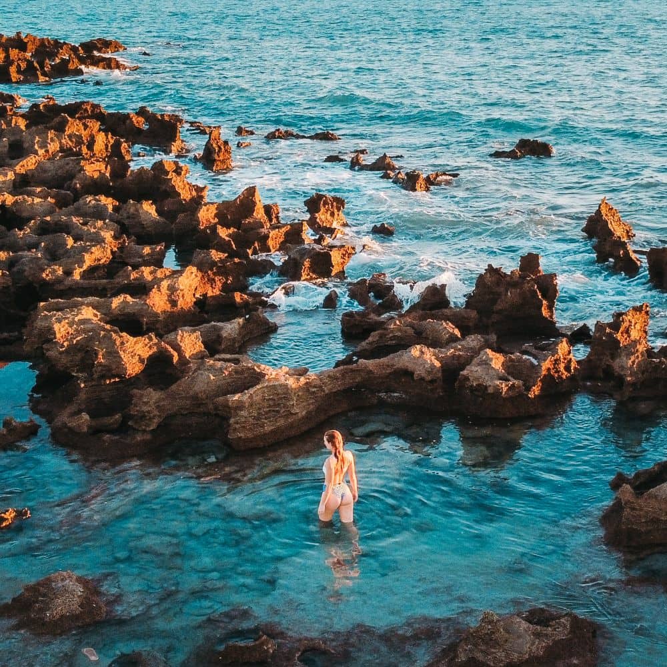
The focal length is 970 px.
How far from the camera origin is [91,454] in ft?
52.3

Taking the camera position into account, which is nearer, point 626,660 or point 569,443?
point 626,660

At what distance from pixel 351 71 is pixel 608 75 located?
52.5 ft

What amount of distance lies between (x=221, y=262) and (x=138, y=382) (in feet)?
20.3

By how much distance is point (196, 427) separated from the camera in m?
16.6

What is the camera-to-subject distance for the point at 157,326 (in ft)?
66.0

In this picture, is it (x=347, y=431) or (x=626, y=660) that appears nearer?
(x=626, y=660)

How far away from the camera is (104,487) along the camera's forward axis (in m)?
15.0

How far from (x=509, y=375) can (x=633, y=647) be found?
22.5ft

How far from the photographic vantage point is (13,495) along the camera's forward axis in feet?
48.7

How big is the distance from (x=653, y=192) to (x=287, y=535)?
958 inches

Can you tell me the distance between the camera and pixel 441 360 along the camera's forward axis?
17.7m

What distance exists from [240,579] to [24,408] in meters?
6.95

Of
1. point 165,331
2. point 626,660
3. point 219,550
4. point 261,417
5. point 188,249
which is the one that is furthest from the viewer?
point 188,249

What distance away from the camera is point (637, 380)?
1730 centimetres

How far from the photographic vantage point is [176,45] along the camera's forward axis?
77250mm

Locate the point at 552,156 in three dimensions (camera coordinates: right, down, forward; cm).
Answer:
(891, -720, 3947)

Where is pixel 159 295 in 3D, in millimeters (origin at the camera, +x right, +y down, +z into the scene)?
(-3666, -809, 20484)

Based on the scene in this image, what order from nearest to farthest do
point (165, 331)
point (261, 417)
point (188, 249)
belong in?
point (261, 417) < point (165, 331) < point (188, 249)

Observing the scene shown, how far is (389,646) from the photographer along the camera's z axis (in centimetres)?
1123

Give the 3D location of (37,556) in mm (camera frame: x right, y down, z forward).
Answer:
(-4036, 3037, 13219)

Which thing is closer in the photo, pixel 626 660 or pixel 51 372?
pixel 626 660

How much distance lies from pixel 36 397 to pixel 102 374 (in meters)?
1.66
